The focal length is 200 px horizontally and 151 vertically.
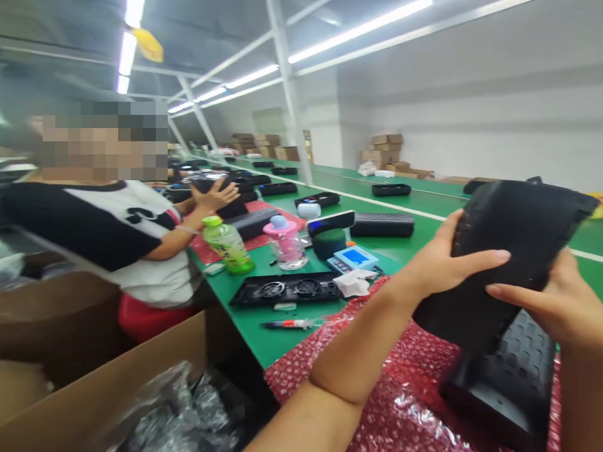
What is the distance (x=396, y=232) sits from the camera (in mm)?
702

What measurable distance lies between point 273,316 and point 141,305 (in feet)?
2.577

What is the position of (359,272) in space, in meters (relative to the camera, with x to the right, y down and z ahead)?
(0.131, 0.143, 0.434)

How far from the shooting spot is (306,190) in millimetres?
1388

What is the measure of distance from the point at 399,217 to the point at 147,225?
0.761 m

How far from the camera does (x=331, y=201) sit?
3.448 feet

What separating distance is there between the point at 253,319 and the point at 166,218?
56.3 cm

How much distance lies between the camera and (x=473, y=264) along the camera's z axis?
0.137 metres

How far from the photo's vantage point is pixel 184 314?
878mm

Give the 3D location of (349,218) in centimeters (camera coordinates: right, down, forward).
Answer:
(13.9, -3.0, 56.3)

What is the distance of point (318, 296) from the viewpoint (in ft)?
1.473

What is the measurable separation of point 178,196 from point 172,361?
1040 millimetres

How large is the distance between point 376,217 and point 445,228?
46.6cm

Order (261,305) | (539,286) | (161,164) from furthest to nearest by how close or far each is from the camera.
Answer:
(161,164), (261,305), (539,286)

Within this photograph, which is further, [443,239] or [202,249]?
[202,249]

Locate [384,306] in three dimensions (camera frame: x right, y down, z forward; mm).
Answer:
(81, 109, 185)

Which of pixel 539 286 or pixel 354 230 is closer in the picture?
pixel 539 286

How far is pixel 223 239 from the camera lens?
0.527 metres

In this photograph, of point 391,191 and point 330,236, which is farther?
point 391,191

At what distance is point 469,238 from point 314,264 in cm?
45.3

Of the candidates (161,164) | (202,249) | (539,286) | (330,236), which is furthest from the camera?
(202,249)

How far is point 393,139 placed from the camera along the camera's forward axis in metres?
3.321

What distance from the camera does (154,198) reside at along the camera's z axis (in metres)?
0.838
